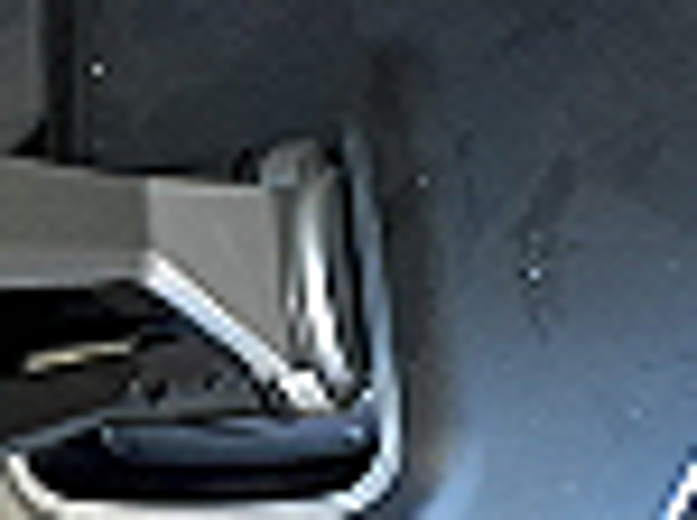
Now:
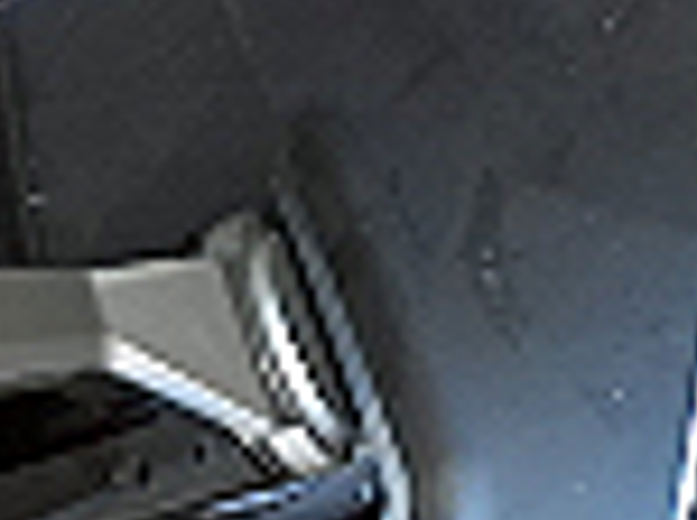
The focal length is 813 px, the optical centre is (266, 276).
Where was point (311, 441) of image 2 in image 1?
[319, 386]
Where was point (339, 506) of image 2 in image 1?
[329, 442]
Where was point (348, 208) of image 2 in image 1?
[411, 158]
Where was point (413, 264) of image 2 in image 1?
[462, 231]
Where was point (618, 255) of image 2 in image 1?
[672, 275]
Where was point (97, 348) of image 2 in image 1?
[138, 262]
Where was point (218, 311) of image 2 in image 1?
[262, 242]
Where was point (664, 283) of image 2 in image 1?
out of view
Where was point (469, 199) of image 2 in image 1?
[537, 180]
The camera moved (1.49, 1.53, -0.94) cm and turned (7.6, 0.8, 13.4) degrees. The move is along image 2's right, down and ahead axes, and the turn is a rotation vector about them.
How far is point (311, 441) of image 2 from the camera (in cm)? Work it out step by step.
Same point in image 1: (319, 386)
Lens distortion: small
Corrected for the turn = (319, 386) rotated by (-7.6, -0.8, -13.4) degrees = (346, 483)
Parallax in y = 483 − 441 = 42 px
Pixels from centre = 483 − 276 = 207 px
Depth = (focal length × move down − pixels from centre × move ahead) / parallax = (813 × 1.53 − 207 × (-0.94)) / 42 = (1243.89 − (-194.58)) / 42 = 1438.47 / 42 = 34.2 cm
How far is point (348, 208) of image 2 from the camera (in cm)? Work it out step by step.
Same point in image 1: (411, 158)
Lens distortion: small
Corrected for the turn = (411, 158) rotated by (-7.6, -0.8, -13.4) degrees = (379, 237)
Parallax in x = 379 − 348 = 31 px
Pixels from centre = 379 − 266 = 113 px
Depth = (focal length × move right − pixels from centre × move ahead) / parallax = (813 × 1.49 − 113 × (-0.94)) / 31 = (1211.37 − (-106.22)) / 31 = 1317.59 / 31 = 42.5 cm
